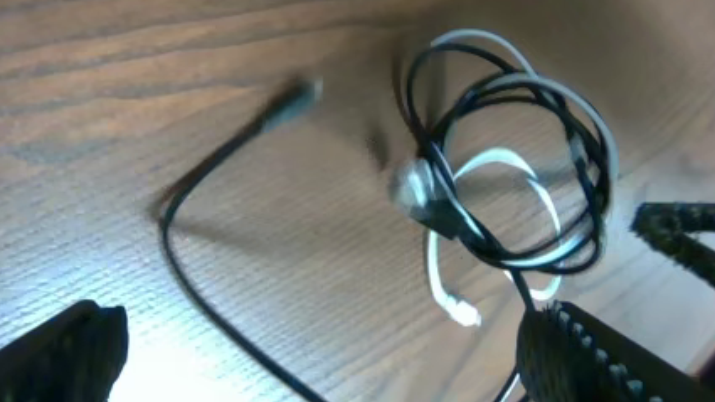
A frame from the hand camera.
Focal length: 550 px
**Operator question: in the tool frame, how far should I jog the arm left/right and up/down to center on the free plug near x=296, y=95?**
Shift 15 mm to the left and 28 mm down.

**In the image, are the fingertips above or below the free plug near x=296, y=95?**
The fingertips appear below the free plug near x=296, y=95 in the image.

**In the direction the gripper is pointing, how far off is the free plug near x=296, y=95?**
186 mm forward.

